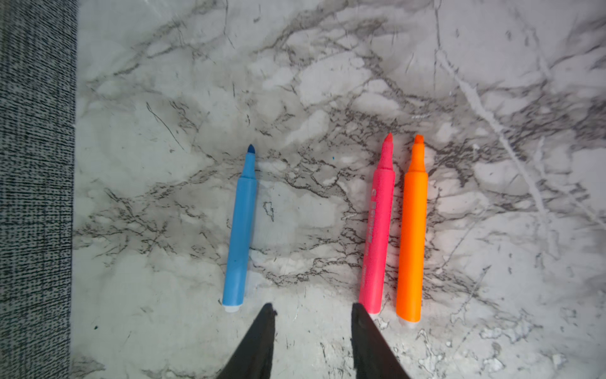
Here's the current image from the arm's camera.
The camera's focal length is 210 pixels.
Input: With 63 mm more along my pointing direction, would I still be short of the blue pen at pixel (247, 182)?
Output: yes
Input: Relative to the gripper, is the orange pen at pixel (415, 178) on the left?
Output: no
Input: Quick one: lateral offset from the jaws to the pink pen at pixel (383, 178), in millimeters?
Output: right: 52 mm
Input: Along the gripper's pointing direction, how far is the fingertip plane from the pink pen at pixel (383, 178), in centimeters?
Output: about 7.6 cm
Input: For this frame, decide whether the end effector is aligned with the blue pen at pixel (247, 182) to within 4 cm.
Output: no
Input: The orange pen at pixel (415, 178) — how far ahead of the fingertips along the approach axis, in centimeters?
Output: about 7.2 cm
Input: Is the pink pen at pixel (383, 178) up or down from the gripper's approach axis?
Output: up
